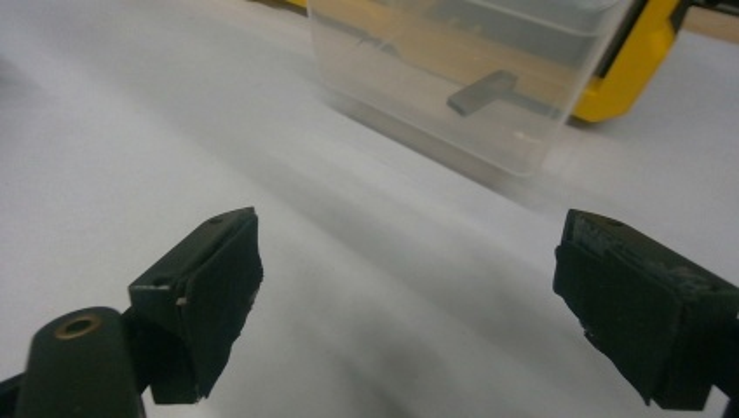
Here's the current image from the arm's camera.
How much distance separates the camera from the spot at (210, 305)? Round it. 3 inches or so.
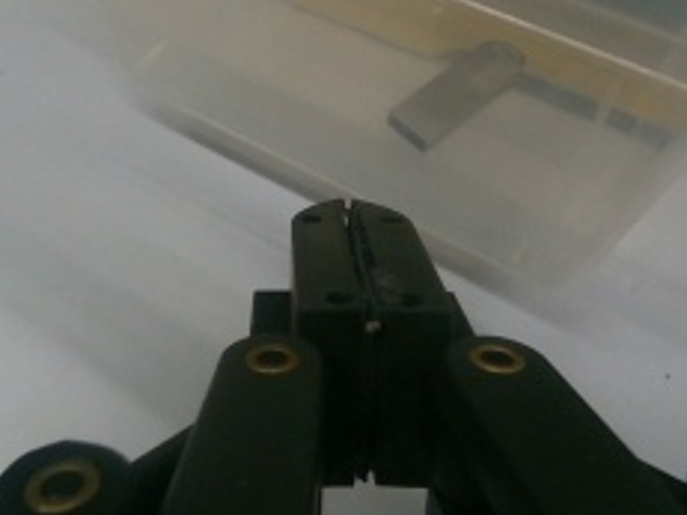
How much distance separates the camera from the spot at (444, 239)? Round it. 6 inches or so.
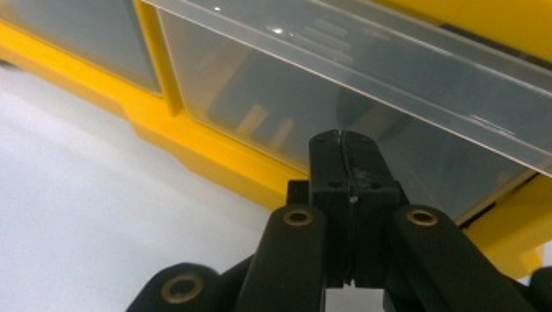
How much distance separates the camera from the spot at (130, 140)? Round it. 7 inches or so.
